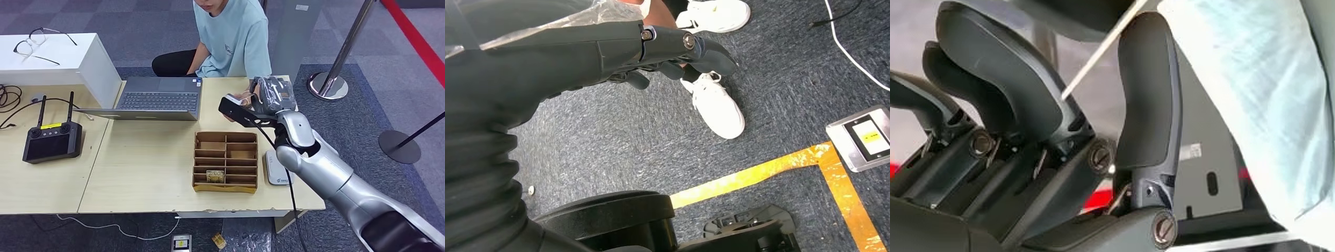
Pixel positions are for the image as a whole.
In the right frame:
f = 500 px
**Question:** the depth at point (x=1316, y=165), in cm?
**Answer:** 39.1 centimeters.

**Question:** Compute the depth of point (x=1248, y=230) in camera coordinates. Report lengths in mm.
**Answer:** 841 millimeters.

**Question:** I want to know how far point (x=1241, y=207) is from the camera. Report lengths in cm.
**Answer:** 86.5 centimeters.

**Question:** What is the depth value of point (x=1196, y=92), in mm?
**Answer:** 997 millimeters.

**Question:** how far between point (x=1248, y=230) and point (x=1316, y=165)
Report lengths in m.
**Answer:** 0.478 meters.

